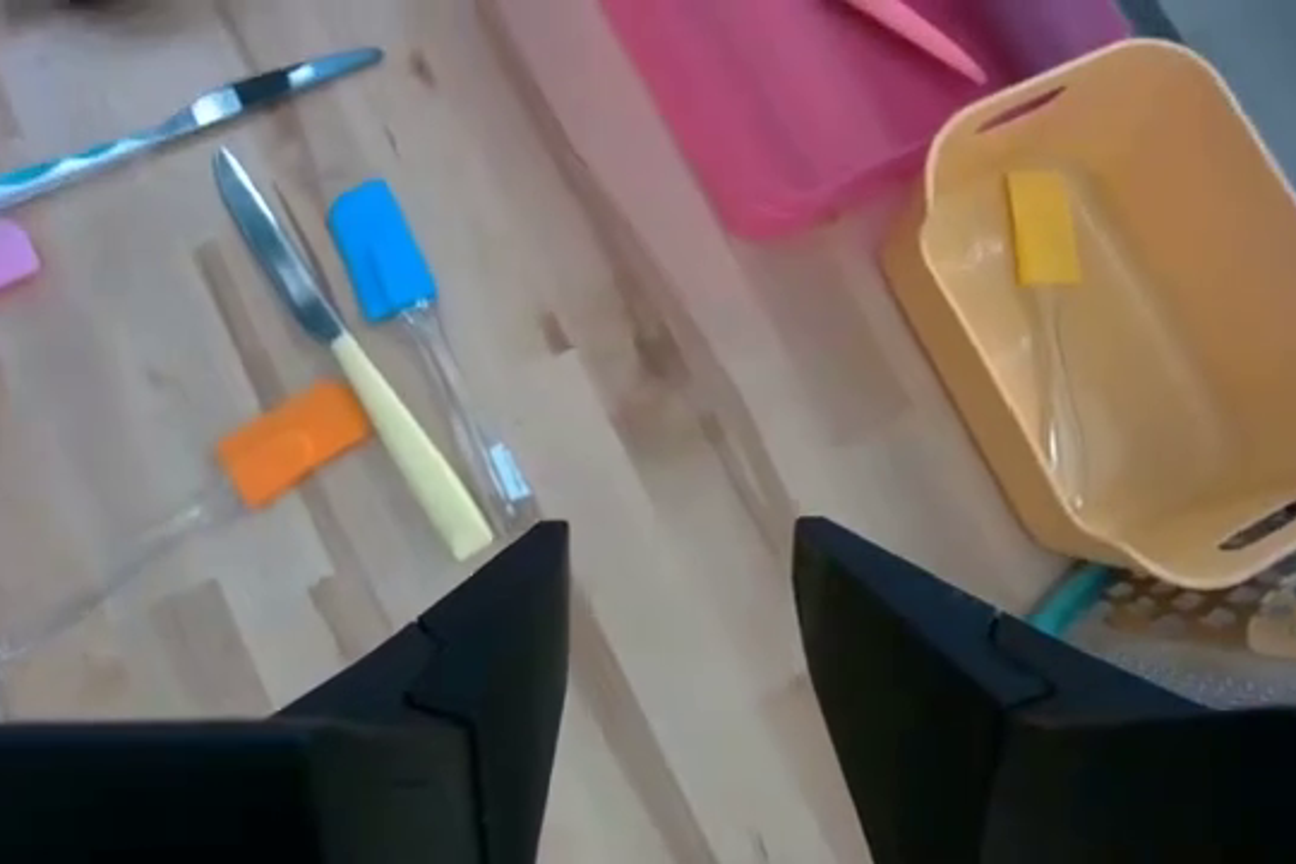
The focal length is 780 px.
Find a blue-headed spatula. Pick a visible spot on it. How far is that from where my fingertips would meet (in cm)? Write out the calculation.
Where the fingertips would meet: pixel (698, 560), depth: about 10.9 cm
Blue-headed spatula: pixel (378, 241), depth: about 34.2 cm
Ahead = object depth - fingertip depth = 34.2 - 10.9 = 23.3 cm
Right of the fingertips: about -11.8 cm
Down from the fingertips: about -10.0 cm
Straight-line distance = sqrt(ahead^2 + right^2 + down^2) = sqrt(23.3^2 + (-11.8)^2 + (-10.0)^2) = 28.0 cm
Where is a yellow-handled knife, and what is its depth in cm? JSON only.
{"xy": [409, 457], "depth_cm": 32.5}
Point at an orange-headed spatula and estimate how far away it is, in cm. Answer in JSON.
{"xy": [291, 445], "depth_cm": 32.2}
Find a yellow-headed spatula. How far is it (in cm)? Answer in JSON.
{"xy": [1040, 229], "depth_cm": 37.6}
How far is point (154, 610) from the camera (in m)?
0.310
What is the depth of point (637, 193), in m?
0.366
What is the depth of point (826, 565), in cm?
9.4
